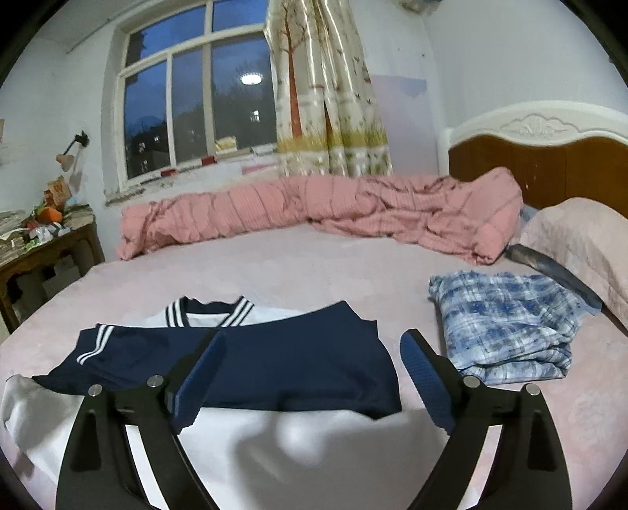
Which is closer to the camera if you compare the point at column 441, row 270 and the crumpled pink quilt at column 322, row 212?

point at column 441, row 270

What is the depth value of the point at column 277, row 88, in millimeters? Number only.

1008

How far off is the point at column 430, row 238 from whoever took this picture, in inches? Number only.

24.3

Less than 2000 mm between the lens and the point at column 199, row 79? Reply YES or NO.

YES.

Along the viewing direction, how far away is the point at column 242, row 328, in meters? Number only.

0.339

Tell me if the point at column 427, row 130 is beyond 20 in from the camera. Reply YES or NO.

YES.

